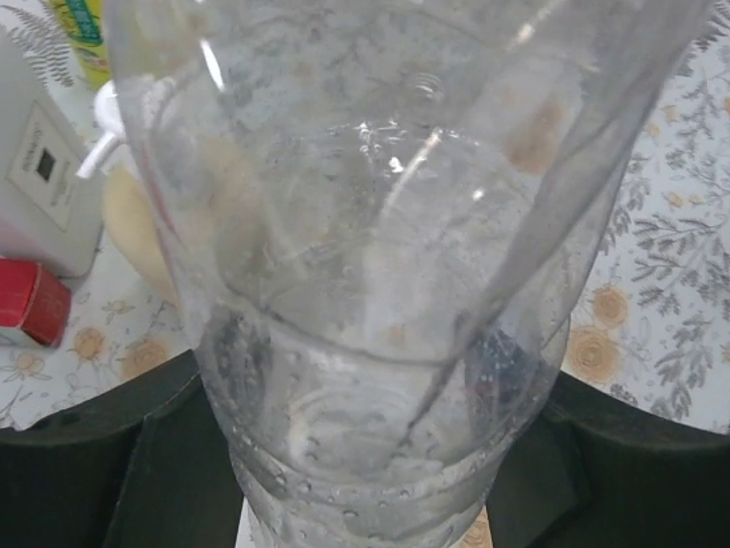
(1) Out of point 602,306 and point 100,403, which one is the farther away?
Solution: point 602,306
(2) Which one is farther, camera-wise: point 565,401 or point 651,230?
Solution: point 651,230
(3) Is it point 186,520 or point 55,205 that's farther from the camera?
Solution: point 55,205
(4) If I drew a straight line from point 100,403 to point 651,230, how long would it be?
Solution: 437 mm
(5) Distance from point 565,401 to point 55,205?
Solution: 304 mm
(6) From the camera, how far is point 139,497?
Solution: 69 mm
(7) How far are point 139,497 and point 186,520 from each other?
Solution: 21 mm
